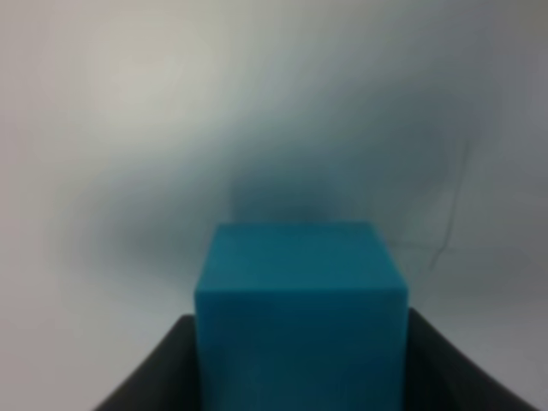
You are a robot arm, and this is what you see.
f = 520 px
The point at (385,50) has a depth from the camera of 145 mm.
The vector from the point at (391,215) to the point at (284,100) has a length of 49 mm.
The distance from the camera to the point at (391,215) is 162 mm.
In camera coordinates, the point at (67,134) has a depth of 149 mm.
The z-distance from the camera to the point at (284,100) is 150 mm.
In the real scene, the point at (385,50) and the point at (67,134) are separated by 92 mm, point to point.
